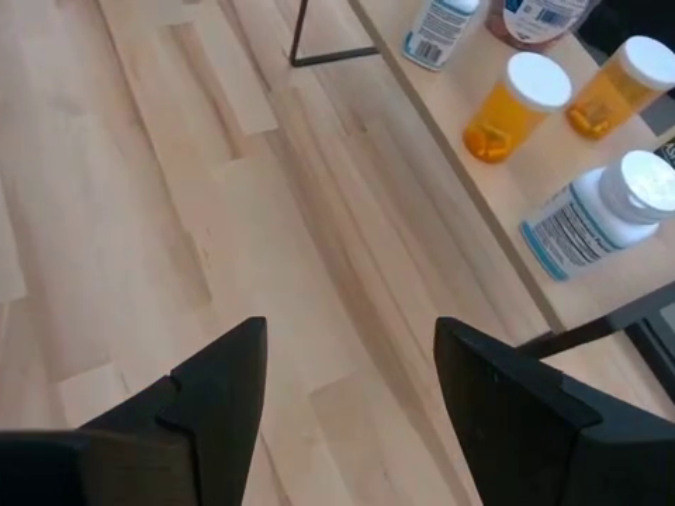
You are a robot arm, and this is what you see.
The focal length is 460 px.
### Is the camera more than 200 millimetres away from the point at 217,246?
yep

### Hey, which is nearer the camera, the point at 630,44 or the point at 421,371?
point at 630,44

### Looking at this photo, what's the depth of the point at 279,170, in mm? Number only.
475

